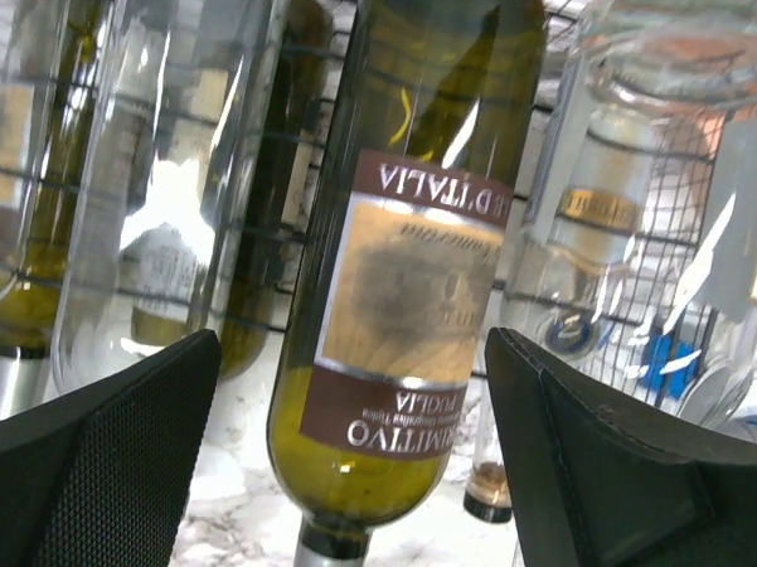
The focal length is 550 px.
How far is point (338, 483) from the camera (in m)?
0.19
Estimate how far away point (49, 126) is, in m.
0.25
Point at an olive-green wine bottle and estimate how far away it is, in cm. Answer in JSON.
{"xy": [277, 183], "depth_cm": 28.0}
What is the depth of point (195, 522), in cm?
36.6
